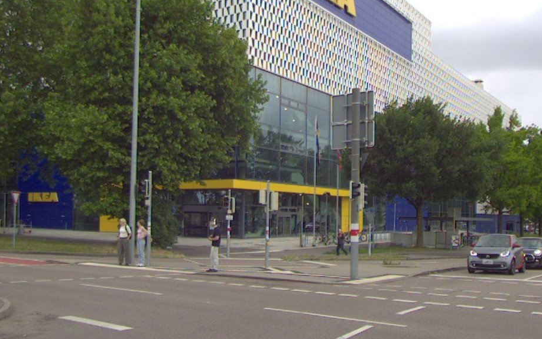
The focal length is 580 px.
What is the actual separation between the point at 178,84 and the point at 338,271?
14327mm

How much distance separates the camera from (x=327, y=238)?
165 feet

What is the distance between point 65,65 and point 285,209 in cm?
3081

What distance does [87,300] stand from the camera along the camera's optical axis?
10578mm

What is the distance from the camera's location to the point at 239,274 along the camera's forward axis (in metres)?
17.4

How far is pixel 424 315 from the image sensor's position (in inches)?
393

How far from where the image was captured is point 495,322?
952 cm

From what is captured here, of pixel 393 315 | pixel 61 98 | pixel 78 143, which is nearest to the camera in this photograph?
pixel 393 315

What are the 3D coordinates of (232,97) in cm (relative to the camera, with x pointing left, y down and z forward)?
(236, -414, 3553)

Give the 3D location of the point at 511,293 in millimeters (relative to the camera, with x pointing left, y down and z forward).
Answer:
(-5720, 2845, 13970)

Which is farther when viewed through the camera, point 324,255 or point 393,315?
point 324,255

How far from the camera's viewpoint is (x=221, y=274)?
57.3 ft

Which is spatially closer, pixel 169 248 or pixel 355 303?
pixel 355 303

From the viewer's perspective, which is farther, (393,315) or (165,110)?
(165,110)

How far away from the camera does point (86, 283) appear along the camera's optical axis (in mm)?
13480

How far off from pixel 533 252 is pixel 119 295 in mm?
20781

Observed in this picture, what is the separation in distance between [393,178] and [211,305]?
105 feet

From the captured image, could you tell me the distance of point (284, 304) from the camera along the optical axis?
10891 millimetres

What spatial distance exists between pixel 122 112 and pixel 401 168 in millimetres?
19571

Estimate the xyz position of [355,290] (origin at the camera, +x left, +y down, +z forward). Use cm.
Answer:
(-201, 278, 1385)

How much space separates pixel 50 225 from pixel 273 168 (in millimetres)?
29700

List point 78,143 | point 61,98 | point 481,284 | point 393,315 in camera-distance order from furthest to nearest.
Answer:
point 61,98 > point 78,143 > point 481,284 > point 393,315

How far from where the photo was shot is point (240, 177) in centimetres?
5145
